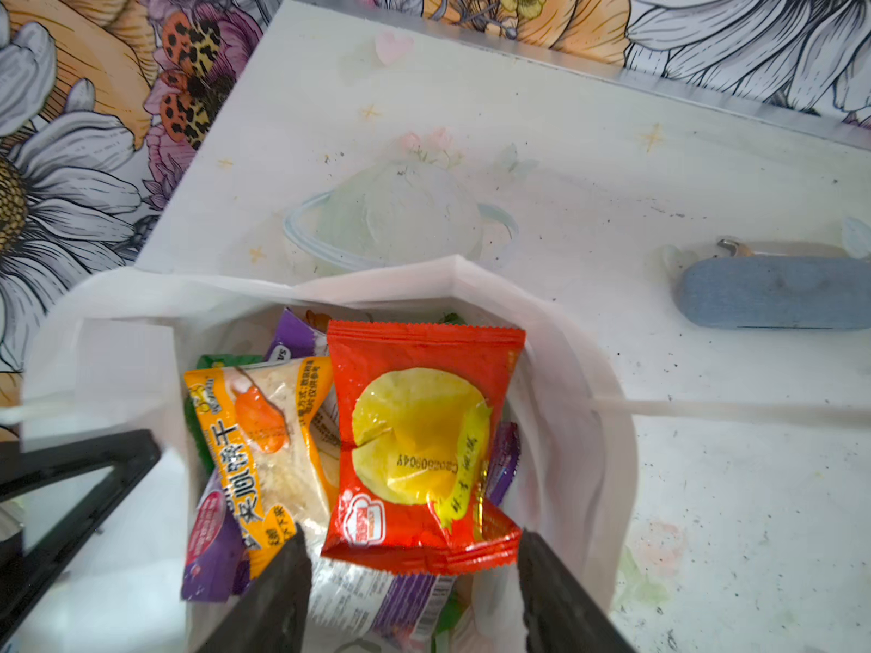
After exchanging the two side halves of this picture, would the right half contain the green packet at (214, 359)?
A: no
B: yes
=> B
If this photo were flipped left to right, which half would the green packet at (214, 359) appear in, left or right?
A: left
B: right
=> B
